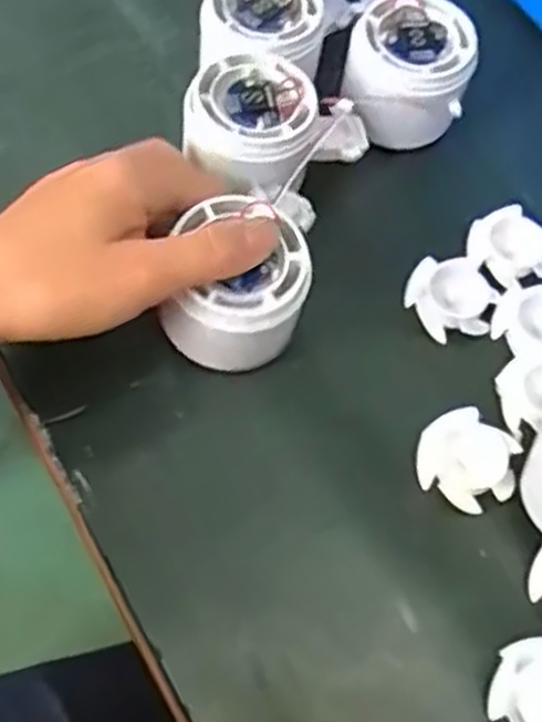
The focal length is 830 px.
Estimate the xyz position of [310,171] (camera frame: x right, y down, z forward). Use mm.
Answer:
(19, -92, 403)

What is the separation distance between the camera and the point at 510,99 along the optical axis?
1.413 ft

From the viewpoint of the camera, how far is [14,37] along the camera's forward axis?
441 millimetres

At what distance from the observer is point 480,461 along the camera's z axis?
34.9 centimetres

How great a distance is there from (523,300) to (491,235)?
0.037m

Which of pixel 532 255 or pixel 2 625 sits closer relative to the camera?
pixel 532 255

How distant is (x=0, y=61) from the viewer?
17.04 inches

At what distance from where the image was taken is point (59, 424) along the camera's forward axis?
342mm

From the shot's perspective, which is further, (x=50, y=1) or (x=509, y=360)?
(x=50, y=1)

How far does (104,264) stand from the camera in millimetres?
287

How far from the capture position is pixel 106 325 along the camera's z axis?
0.300 metres

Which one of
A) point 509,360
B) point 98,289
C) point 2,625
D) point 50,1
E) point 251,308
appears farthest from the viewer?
point 2,625

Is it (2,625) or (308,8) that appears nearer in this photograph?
(308,8)

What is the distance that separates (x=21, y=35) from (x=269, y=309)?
23.7cm

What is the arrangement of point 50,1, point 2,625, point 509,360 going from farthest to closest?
1. point 2,625
2. point 50,1
3. point 509,360

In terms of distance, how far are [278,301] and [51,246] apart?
0.289 feet

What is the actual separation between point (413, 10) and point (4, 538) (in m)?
0.810

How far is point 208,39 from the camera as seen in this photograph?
38.6cm

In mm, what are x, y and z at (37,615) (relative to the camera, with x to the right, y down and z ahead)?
(-277, 300, 978)

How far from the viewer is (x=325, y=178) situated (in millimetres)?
409

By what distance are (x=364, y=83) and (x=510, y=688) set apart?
0.253m

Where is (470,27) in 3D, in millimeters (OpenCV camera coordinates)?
(95, -158, 398)

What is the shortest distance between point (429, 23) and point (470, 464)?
0.211 metres
